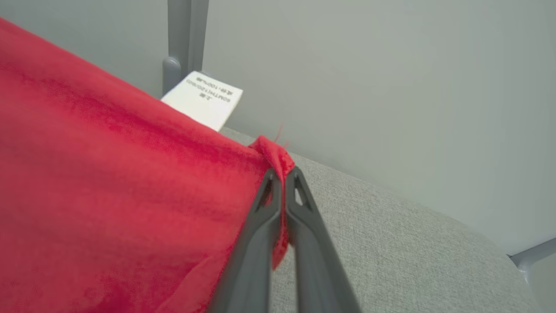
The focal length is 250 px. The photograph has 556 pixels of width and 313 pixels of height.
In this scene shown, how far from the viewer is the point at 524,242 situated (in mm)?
637

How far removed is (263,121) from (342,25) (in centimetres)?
24.8

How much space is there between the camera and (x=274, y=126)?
56.0 centimetres

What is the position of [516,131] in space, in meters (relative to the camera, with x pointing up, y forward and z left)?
(0.045, 0.446, -0.433)

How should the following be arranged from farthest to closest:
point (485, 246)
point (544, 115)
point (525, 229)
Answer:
point (525, 229), point (544, 115), point (485, 246)

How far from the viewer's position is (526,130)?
17.30 inches

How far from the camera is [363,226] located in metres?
0.225

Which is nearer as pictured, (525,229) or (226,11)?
(226,11)

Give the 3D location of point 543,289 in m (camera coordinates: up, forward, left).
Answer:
(-0.363, 0.655, -0.726)

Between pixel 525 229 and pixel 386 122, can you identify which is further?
pixel 525 229

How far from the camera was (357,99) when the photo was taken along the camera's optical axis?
18.65 inches

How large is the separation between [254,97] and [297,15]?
0.179 m

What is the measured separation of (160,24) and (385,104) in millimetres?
451

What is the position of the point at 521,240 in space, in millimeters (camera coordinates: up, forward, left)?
(-218, 634, -630)

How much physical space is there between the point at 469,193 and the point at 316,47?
1.573 ft

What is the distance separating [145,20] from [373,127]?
0.492 metres

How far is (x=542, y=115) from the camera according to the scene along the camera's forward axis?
416mm

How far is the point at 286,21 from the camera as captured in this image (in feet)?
1.339

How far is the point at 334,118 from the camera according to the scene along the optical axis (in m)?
0.512

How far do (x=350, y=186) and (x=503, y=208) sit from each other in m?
0.557

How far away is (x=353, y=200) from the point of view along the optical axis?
245mm

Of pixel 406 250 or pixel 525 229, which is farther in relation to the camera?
pixel 525 229

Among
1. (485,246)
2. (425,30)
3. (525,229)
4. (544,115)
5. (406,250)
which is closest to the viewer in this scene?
(406,250)
